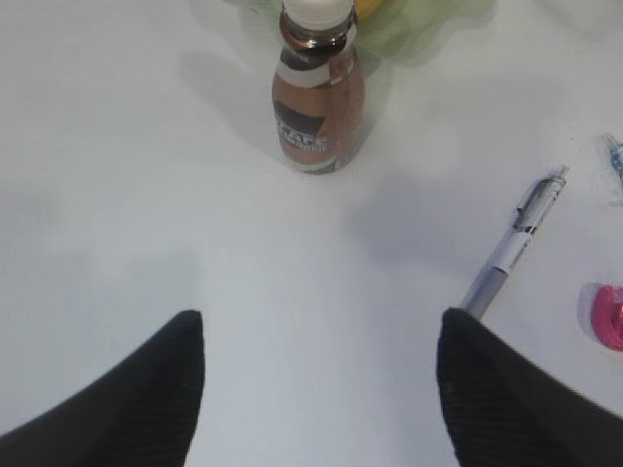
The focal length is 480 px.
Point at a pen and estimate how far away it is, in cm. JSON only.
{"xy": [513, 246], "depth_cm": 32.8}
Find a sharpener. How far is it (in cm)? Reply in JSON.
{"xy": [608, 315], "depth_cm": 30.7}
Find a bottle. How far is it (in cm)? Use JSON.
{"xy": [316, 92], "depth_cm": 25.9}
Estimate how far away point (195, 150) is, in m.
0.365
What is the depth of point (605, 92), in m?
0.372
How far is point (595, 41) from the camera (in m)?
0.385
